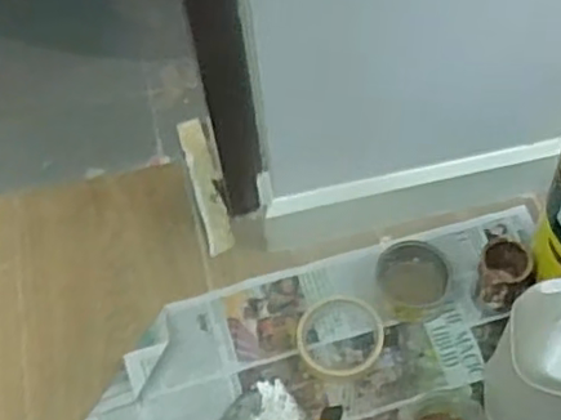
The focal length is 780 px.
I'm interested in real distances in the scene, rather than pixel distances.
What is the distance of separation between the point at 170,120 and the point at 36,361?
1.132 ft

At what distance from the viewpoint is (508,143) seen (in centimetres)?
82.4

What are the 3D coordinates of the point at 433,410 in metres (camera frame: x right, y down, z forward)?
(0.159, 0.205, 0.773)

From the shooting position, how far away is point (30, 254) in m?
0.904

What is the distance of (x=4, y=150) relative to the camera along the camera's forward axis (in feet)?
3.350

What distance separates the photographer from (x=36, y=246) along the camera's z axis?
0.910 m

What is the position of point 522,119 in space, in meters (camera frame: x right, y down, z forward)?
(0.261, -0.097, 0.803)

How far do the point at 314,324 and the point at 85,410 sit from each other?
0.795 ft

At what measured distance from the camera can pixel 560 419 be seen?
2.466 feet

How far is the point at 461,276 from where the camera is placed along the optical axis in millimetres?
856

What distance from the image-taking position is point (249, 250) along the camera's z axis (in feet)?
2.925

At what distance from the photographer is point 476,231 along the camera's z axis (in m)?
0.896

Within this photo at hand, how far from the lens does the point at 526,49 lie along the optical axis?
770 millimetres

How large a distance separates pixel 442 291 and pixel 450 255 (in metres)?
0.070

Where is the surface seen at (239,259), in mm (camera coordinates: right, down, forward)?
(-42, 57, 889)
